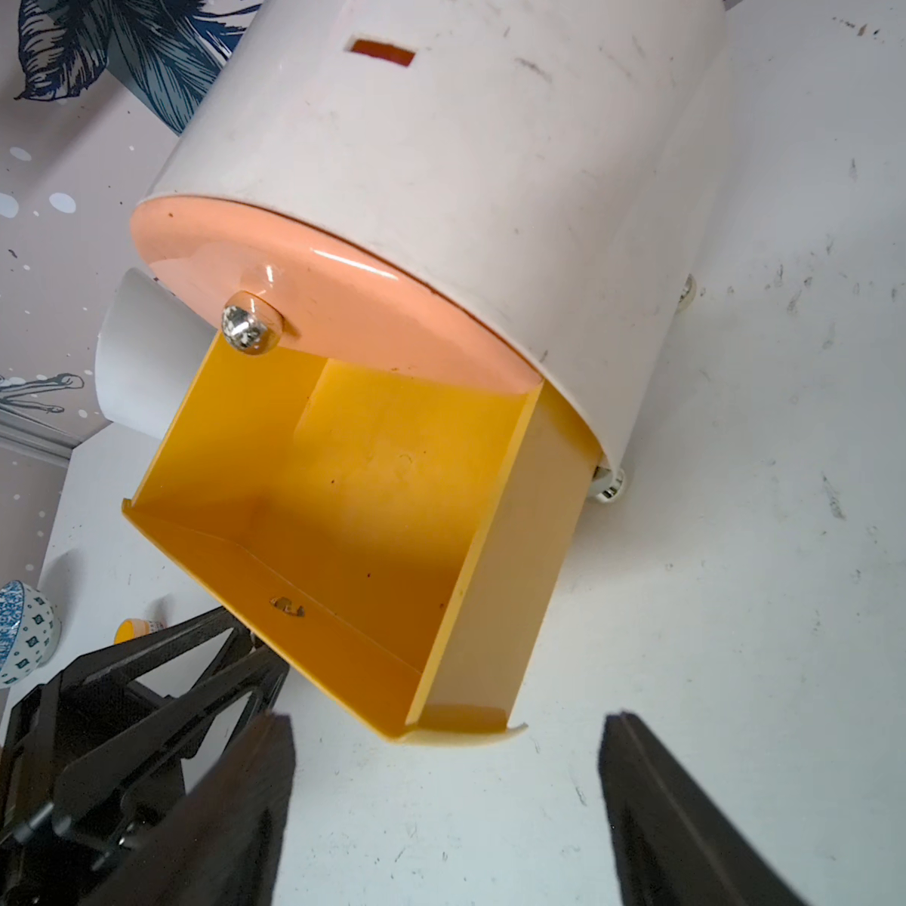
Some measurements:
The distance from the fingertips to the yellow drawer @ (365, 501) is 19.7 centimeters.
